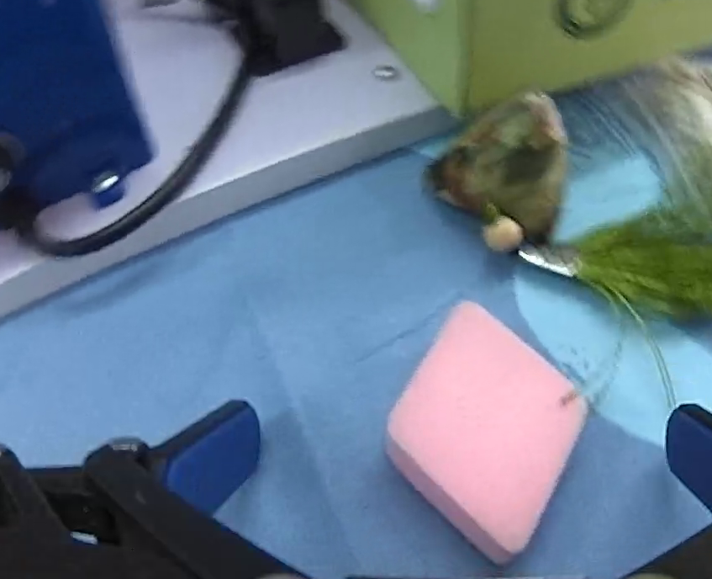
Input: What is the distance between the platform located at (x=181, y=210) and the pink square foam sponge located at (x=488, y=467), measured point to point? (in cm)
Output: 12.2
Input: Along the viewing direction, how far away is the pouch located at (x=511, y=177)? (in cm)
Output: 17.2
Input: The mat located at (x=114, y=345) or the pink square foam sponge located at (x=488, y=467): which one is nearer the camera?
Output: pink square foam sponge
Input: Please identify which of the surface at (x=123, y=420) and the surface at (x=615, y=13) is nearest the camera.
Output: surface at (x=123, y=420)
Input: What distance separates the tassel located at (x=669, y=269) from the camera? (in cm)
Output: 17.3
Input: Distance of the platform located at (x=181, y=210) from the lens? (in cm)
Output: 19.4
